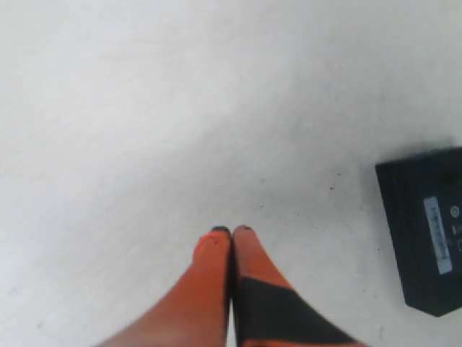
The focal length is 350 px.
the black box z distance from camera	186 millimeters
